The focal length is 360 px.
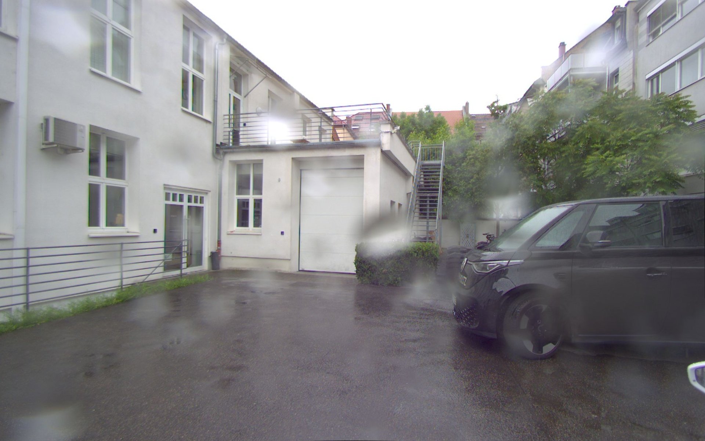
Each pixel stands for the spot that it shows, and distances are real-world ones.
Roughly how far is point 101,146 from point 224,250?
4.72m

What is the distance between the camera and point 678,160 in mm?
12067

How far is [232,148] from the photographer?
486 inches

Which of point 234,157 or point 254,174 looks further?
point 254,174

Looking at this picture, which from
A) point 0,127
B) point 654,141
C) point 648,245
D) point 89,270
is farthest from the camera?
point 654,141

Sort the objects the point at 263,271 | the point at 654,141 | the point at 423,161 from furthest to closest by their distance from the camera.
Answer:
the point at 423,161 > the point at 654,141 > the point at 263,271

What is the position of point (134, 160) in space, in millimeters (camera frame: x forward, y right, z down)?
(9466, -5775, -1587)

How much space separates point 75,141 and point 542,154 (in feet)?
59.5

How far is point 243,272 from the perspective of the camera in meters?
12.2

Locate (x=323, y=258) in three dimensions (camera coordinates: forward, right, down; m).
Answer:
(12.23, -1.07, 1.14)

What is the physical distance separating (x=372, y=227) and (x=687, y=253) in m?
7.69

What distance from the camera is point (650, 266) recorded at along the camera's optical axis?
403 centimetres

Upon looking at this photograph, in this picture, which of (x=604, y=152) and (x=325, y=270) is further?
(x=604, y=152)

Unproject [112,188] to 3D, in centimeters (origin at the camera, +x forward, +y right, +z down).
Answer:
(1042, -700, -96)

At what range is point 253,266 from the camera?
39.7 ft

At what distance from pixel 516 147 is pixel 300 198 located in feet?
37.0

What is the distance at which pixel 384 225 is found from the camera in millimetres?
12217

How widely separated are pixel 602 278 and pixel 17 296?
9.60 metres

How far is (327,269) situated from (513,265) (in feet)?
27.6

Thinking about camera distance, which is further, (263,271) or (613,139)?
(613,139)

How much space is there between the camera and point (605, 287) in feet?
13.4

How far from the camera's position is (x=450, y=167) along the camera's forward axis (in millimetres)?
21206

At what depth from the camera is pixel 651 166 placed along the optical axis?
1197 centimetres
